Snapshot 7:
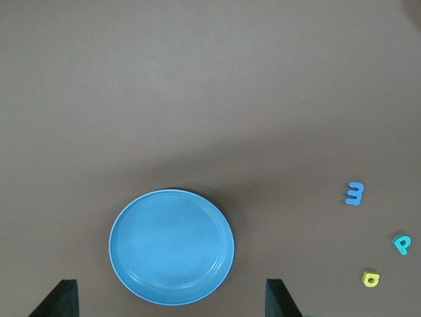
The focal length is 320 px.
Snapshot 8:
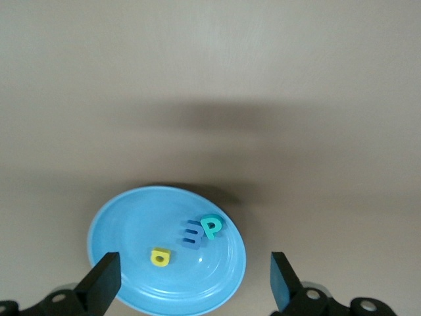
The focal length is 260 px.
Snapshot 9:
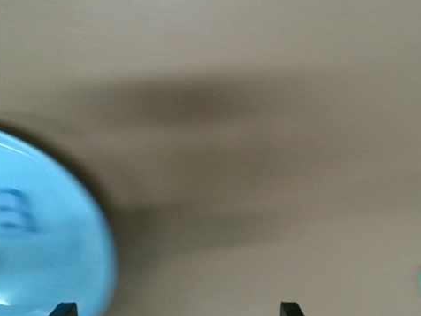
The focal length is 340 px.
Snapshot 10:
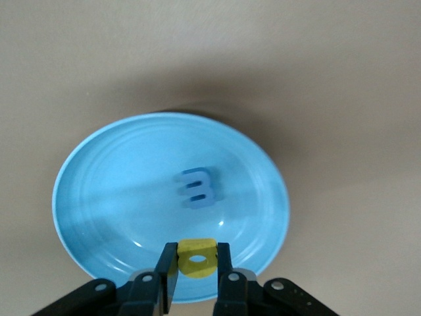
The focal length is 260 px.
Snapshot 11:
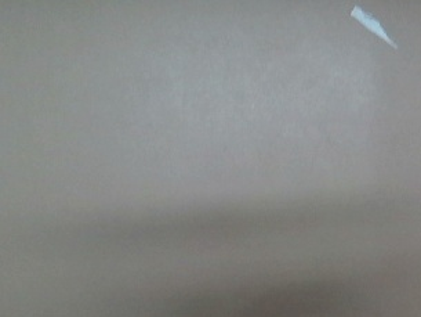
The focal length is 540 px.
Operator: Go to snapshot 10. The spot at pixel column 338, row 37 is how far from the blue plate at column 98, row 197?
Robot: About 23.3 cm.
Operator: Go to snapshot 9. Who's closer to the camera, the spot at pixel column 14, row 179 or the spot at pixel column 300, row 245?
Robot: The spot at pixel column 14, row 179.
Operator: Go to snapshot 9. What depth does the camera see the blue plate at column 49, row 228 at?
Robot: About 24.4 cm.
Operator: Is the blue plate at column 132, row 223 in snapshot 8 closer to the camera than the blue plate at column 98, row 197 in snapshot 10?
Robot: No.
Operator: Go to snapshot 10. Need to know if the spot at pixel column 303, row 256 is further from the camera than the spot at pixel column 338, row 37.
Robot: Yes.
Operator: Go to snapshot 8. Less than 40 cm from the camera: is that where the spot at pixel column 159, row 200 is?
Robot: Yes.
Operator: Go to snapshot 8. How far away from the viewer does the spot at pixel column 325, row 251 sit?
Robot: About 32.4 cm.
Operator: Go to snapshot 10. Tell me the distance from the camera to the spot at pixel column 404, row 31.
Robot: About 18.5 cm.
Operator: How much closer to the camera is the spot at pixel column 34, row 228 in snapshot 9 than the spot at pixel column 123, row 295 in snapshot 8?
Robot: 10.1 cm.
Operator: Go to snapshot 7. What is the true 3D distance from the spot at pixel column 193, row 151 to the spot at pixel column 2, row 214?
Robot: About 32.9 cm.
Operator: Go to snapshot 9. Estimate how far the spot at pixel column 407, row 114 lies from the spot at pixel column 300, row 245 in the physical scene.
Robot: About 12.6 cm.
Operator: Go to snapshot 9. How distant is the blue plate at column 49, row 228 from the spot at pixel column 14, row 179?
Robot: About 4.3 cm.
